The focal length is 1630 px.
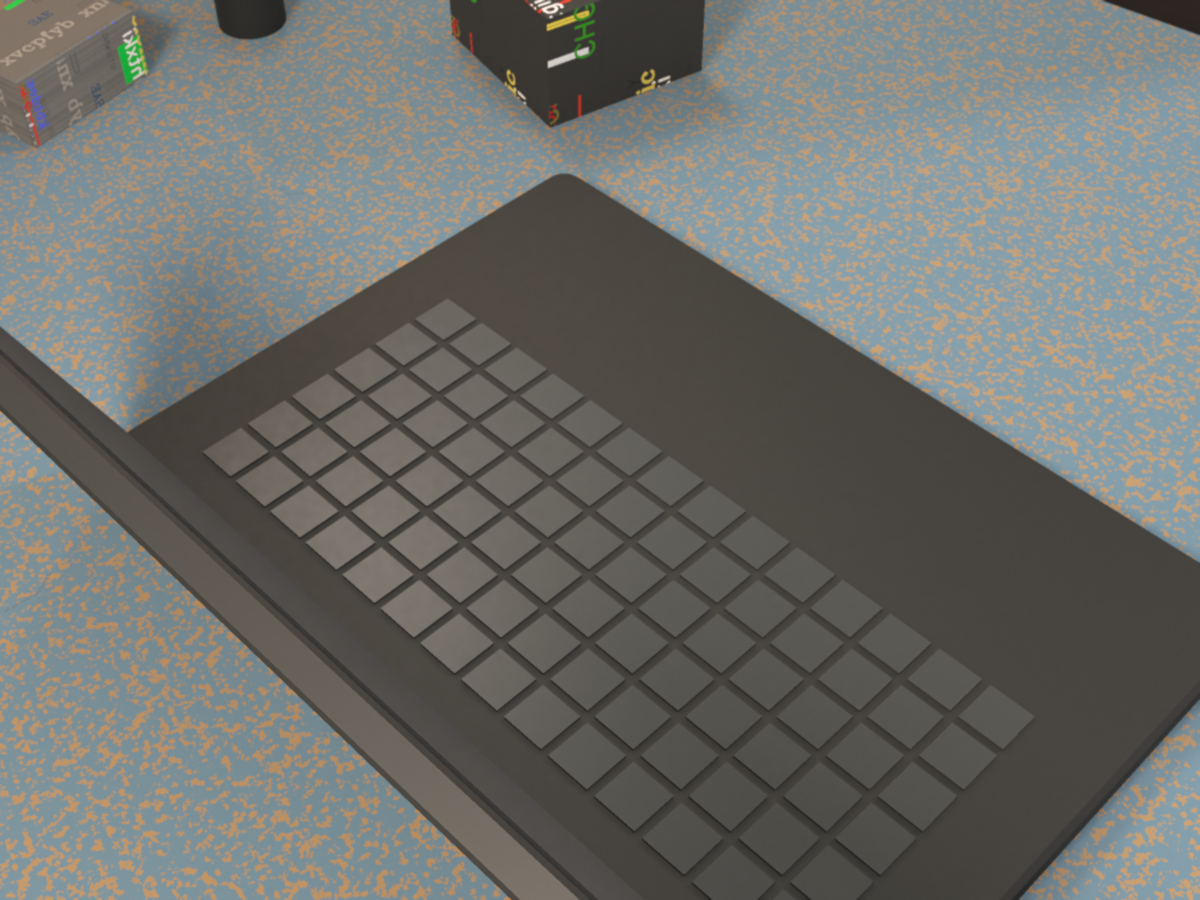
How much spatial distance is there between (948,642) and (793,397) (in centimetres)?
11.4

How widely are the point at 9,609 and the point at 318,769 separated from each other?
0.123 metres

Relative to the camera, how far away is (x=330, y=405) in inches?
22.49

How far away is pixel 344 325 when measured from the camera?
601mm

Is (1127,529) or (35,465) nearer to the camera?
(1127,529)

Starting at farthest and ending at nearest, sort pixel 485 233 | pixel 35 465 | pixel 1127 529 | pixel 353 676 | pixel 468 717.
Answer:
pixel 485 233 → pixel 35 465 → pixel 1127 529 → pixel 468 717 → pixel 353 676

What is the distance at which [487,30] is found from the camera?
28.28 inches

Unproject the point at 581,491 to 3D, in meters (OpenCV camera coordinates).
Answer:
(-0.006, 0.014, 0.543)

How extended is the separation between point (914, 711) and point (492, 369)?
7.75 inches

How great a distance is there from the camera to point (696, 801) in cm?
46.2

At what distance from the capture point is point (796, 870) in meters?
0.449

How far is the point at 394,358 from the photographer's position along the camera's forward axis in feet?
1.928

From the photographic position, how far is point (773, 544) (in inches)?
20.75

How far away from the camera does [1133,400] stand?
1.935ft

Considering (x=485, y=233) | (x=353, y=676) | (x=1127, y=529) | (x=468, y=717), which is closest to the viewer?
(x=353, y=676)

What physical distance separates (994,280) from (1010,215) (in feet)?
0.139

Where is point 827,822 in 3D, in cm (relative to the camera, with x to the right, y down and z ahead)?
(6.4, 10.5, 45.8)

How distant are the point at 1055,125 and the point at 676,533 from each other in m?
0.297

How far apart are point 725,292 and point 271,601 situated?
34.6cm

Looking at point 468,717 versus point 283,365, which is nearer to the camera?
point 468,717

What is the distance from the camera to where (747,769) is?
0.471 meters

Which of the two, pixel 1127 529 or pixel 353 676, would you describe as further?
pixel 1127 529

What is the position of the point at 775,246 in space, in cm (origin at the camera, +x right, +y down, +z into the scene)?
(7.0, -8.1, 65.0)
